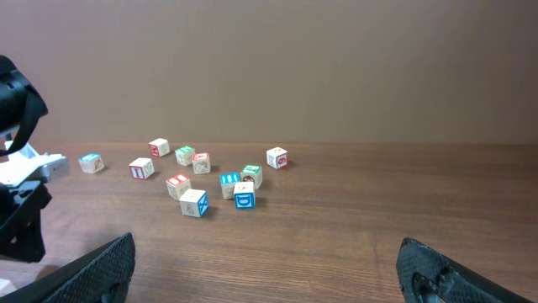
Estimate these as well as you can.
If you compare the red-faced cube seen at (x=277, y=154) and the blue-faced cube seen at (x=244, y=189), the one nearest the gripper jaws is the blue-faced cube.
